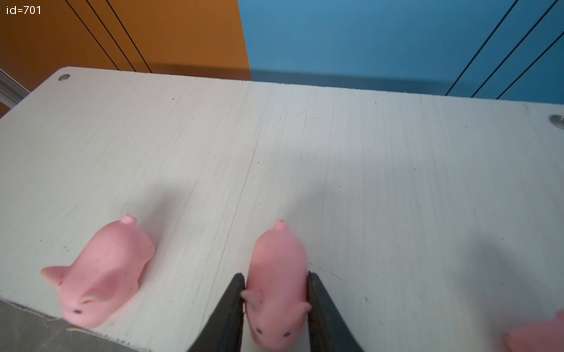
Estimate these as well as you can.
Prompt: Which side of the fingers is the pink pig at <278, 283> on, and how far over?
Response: right: 0.002 m

